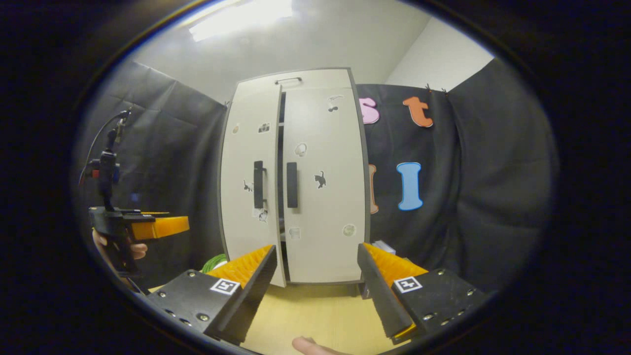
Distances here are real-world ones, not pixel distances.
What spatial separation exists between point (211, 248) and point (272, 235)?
0.757 meters

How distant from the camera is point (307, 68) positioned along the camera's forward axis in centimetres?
54.2

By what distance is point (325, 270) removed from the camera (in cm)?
44.1

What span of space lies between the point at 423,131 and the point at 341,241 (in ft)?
2.964

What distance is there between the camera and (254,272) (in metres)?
0.087

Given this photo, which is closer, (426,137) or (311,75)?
(311,75)

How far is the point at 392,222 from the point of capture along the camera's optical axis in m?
0.826

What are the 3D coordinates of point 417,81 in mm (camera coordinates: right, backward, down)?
(1093, -1113, -1218)

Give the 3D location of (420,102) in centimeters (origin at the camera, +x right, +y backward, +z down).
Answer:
(73.1, -80.7, -62.6)

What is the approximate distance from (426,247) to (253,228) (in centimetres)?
104.0

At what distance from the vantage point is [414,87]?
2.697ft

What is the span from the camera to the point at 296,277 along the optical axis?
1.456 ft

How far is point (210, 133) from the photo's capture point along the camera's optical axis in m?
0.872

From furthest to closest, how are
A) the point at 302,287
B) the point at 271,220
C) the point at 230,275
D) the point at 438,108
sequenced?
1. the point at 438,108
2. the point at 302,287
3. the point at 271,220
4. the point at 230,275

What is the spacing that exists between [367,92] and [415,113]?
1.222ft

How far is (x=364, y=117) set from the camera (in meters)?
0.891

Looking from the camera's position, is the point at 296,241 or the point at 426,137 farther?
the point at 426,137

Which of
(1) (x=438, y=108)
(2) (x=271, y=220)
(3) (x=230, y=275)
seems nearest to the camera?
(3) (x=230, y=275)

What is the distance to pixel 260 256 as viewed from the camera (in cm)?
11.4

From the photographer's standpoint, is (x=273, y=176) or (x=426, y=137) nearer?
(x=273, y=176)

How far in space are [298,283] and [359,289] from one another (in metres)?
0.298

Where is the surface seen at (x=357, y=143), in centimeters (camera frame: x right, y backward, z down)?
(13.3, -48.3, -13.6)

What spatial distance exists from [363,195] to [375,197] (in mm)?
439
